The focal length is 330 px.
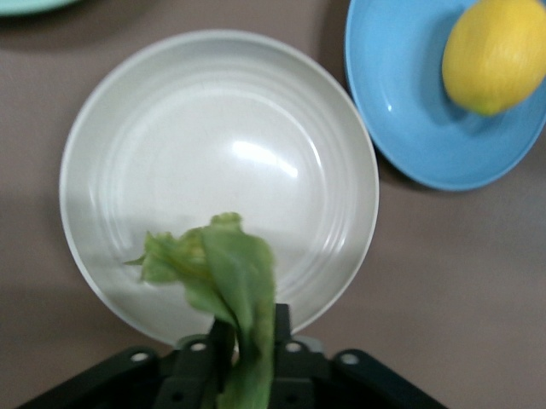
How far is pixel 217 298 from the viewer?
13.7cm

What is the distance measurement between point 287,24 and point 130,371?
0.22 meters

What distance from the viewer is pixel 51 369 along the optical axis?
0.20 m

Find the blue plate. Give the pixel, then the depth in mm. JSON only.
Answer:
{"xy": [409, 128], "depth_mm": 255}

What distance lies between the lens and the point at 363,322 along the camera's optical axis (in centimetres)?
26.9

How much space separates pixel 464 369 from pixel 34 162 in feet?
1.26

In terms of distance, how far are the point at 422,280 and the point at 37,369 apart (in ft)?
0.94

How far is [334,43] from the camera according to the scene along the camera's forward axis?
0.24m

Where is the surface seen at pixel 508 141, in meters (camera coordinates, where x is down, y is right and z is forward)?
(-0.057, 0.196, 0.276)

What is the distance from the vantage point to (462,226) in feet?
0.95

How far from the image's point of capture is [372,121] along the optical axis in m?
0.23

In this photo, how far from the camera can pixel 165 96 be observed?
197 mm

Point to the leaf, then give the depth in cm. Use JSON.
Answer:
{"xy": [226, 281], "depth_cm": 13.3}

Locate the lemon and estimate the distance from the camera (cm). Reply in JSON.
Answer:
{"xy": [495, 54], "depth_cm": 21.6}

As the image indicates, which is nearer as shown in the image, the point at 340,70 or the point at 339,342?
the point at 340,70

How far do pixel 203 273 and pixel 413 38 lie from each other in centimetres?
23.4

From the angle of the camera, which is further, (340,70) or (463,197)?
(463,197)

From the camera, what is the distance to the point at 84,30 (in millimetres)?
189

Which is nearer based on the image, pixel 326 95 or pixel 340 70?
pixel 326 95

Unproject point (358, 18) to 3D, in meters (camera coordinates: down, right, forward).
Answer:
(-0.129, 0.056, 0.223)
